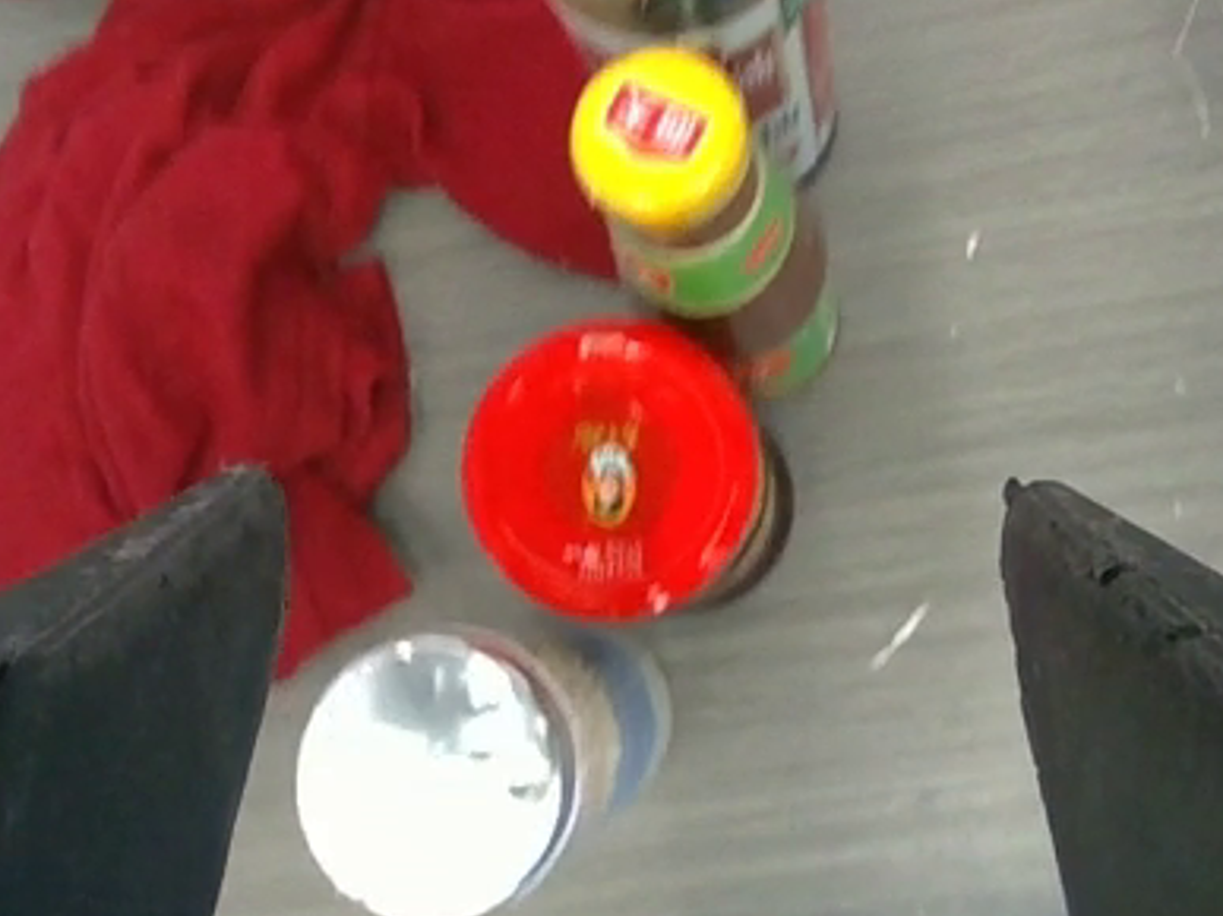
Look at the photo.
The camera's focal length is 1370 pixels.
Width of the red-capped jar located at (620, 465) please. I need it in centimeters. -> Something like 6.5 centimeters.
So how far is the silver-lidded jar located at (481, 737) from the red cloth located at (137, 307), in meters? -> I'd say 0.190 meters.
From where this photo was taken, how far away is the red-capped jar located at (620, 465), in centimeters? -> I'd estimate 29.6 centimeters.
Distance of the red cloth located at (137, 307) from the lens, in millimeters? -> I'd say 398 millimeters.
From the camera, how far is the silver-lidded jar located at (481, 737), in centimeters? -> Roughly 27.7 centimeters from the viewpoint.
